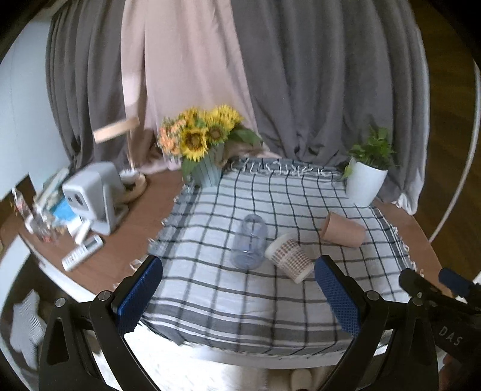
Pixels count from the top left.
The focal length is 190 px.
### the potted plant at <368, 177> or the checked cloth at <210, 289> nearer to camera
the checked cloth

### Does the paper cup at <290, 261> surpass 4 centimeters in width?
yes

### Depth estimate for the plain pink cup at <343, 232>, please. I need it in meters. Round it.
about 0.39 meters

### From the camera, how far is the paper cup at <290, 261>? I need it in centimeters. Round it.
about 34 centimeters

